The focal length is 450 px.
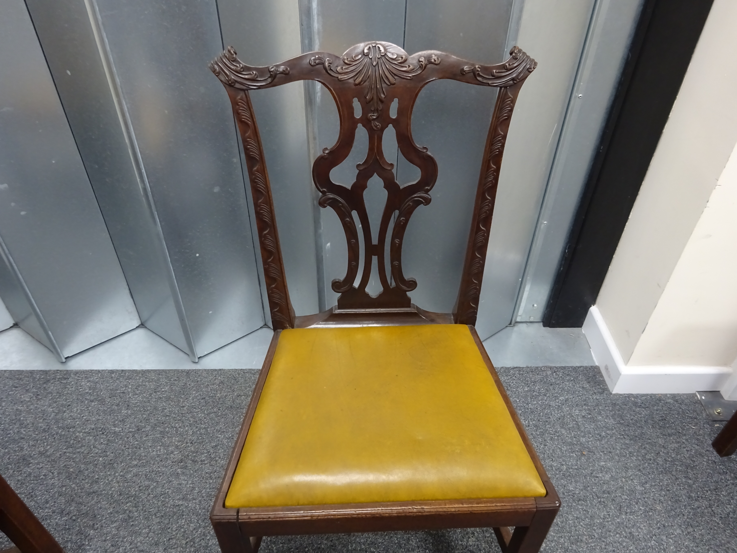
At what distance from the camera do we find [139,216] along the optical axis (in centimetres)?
136

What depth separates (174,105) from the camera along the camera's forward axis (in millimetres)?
1146

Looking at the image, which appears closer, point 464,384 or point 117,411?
point 464,384

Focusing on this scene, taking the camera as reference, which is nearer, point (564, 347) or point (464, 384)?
point (464, 384)

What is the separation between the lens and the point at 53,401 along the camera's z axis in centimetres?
142

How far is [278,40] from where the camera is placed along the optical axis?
1.14 metres

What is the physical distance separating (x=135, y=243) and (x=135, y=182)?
0.83 ft

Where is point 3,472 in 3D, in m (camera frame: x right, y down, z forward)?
(-0.99, 0.53, 1.23)

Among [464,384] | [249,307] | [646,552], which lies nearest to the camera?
[464,384]

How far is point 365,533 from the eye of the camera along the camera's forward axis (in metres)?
1.11

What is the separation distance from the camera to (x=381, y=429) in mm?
773

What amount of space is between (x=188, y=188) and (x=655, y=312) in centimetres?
137

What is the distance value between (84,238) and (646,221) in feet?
5.69

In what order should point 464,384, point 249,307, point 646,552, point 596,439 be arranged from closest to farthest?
point 464,384, point 646,552, point 596,439, point 249,307

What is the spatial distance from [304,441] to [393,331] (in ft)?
1.04

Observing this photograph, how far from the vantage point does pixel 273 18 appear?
1105 millimetres

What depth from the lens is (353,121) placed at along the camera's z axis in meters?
0.85

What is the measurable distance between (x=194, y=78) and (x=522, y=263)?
1.14 metres

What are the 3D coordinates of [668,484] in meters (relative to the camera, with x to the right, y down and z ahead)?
(0.79, 0.55, 1.19)

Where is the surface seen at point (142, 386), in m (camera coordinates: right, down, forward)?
(-0.73, 0.36, 1.47)

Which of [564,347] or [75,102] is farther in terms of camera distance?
[564,347]

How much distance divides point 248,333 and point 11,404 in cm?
74

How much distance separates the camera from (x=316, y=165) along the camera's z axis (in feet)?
2.87
